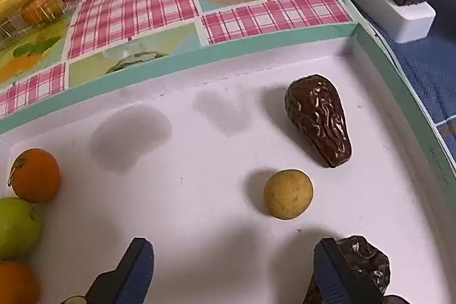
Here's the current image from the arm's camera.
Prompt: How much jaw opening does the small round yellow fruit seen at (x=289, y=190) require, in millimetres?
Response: 25 mm

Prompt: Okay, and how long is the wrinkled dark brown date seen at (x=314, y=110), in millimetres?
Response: 54 mm

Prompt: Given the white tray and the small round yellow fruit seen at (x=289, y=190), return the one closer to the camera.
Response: The small round yellow fruit

